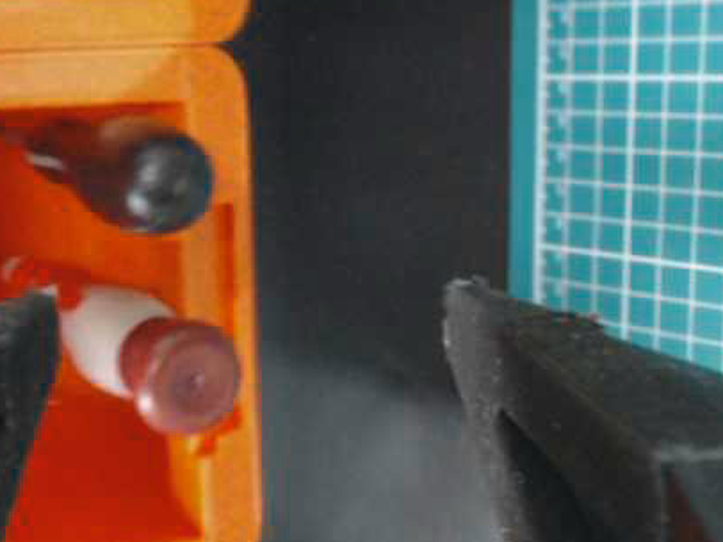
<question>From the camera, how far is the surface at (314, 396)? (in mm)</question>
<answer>432 mm from the camera.</answer>
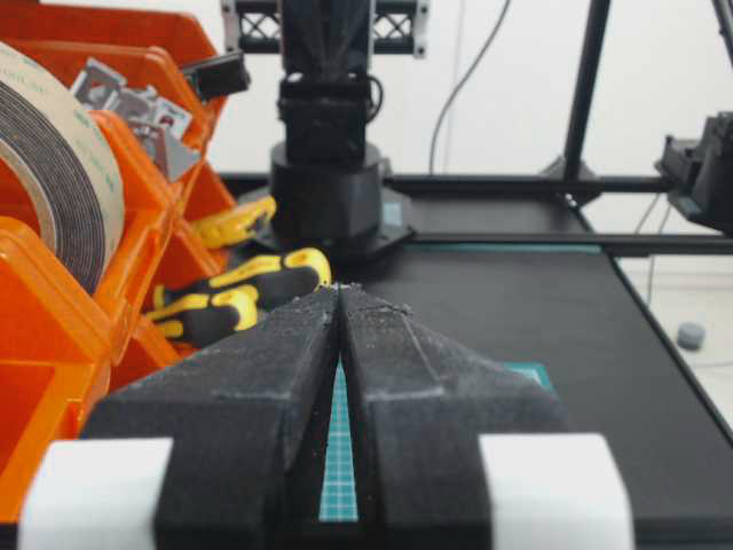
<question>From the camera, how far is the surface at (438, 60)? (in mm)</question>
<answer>2268 mm from the camera.</answer>
